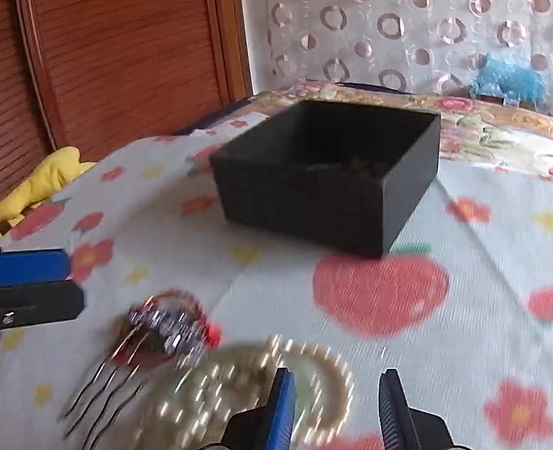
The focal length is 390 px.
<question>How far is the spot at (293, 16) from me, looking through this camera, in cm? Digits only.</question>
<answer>207.4</answer>
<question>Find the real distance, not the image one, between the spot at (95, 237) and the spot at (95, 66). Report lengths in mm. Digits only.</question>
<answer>828</answer>
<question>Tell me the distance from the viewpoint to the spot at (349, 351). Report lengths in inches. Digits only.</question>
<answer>7.2</answer>
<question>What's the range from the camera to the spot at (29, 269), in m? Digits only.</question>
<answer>0.188</answer>
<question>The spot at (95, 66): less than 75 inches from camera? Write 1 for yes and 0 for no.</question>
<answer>1</answer>
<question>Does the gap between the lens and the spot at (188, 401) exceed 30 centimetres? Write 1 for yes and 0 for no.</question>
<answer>0</answer>
